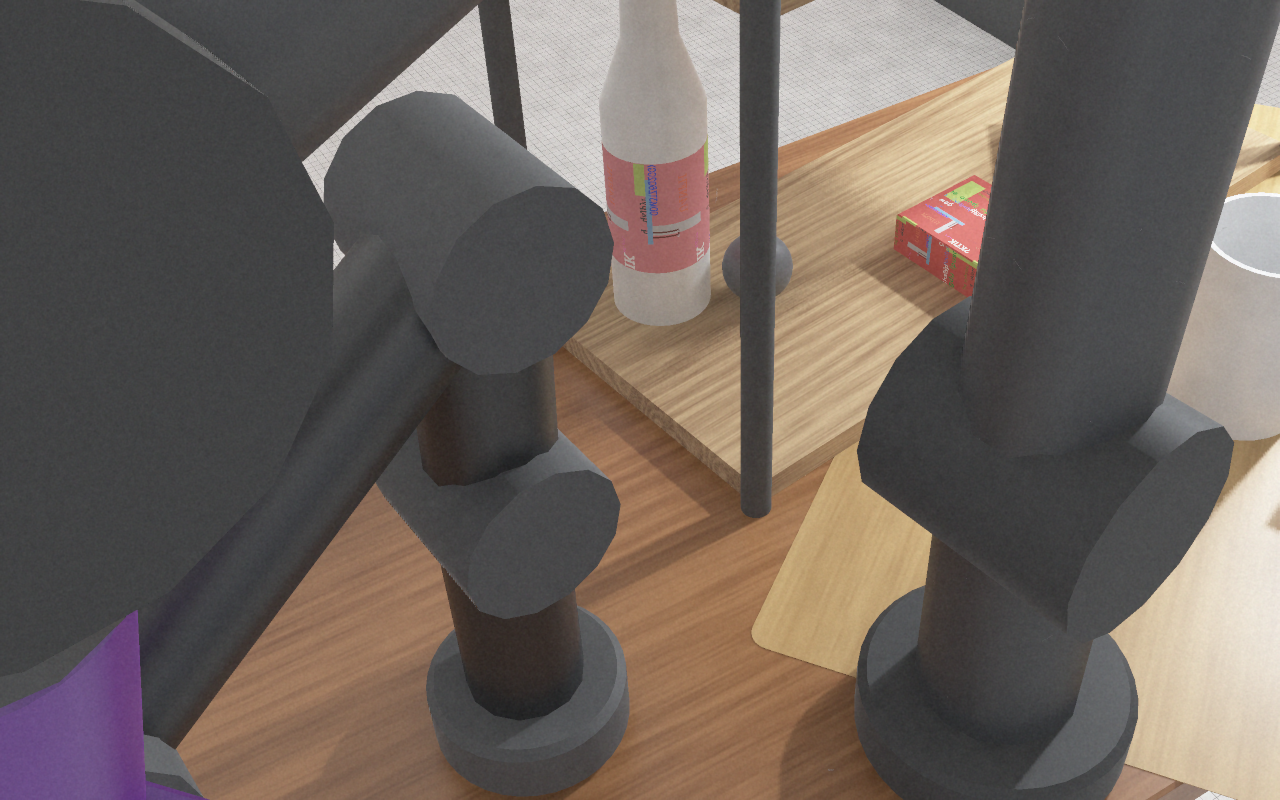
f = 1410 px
> Length of the straight line joining the spot at column 528, row 757 and the mug at column 1236, row 324, in inches?
approx. 16.7 inches
> Length of the straight line joining the spot at column 532, row 561 and the spot at column 913, row 606, in inches?
approx. 8.3 inches
> Length of the straight line joining the spot at column 146, row 57 and the spot at column 737, row 339, in inches?
approx. 27.2 inches
